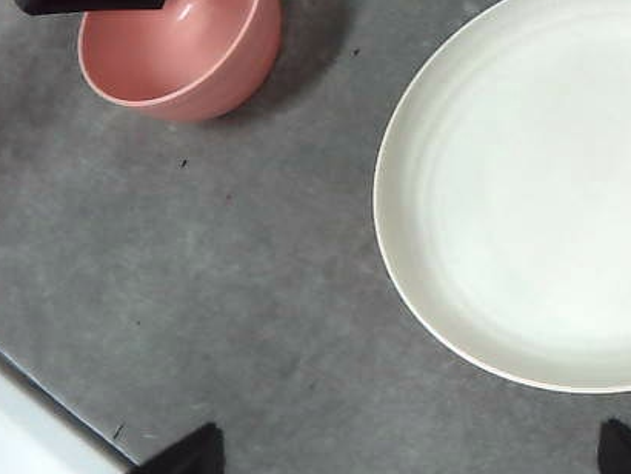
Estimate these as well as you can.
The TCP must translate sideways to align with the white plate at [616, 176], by 9.4 cm right.
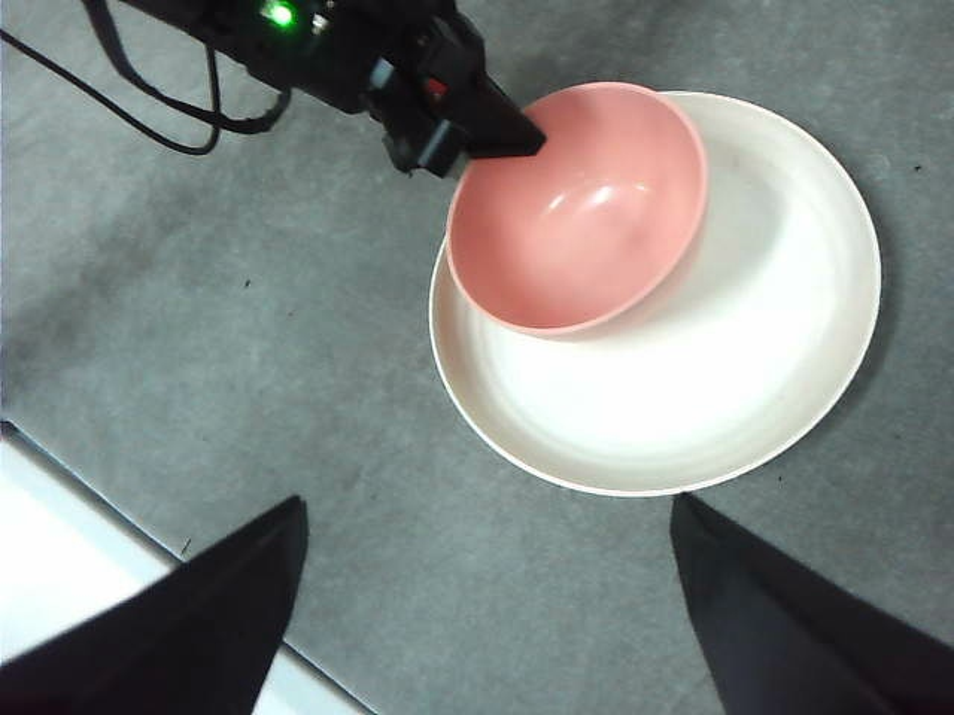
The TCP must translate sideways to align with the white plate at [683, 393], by 8.8 cm right.
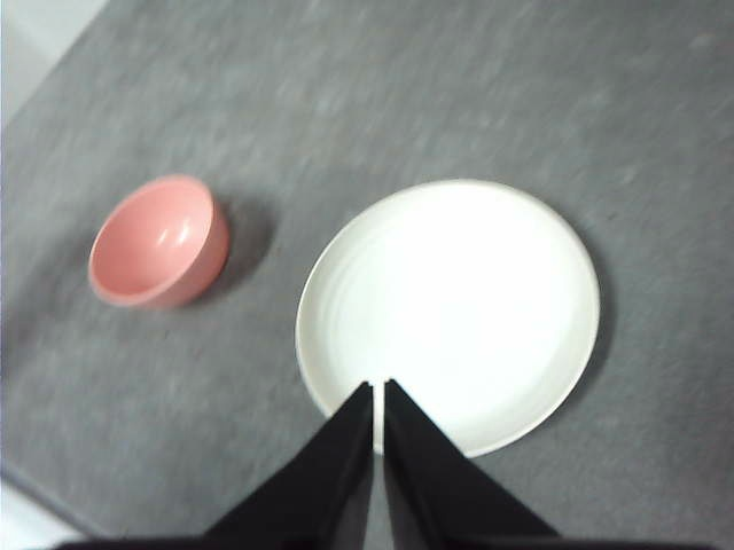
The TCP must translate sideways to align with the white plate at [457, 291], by 5.7 cm right.
